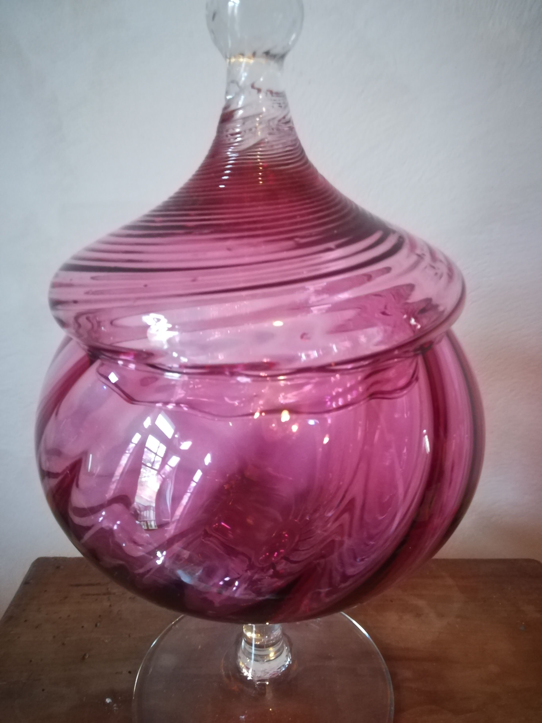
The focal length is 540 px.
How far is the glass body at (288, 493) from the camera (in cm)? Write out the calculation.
Endpoints: (36, 460), (484, 449)
Actual size ≈ 19.7 cm
Size in pixels = √((484 − 36)² + (460 − 449)²) = 448 px
Distance from the camera = focal length × actual size ÷ size in pixels = 540 × 19.7 ÷ 448 = 23.7 cm
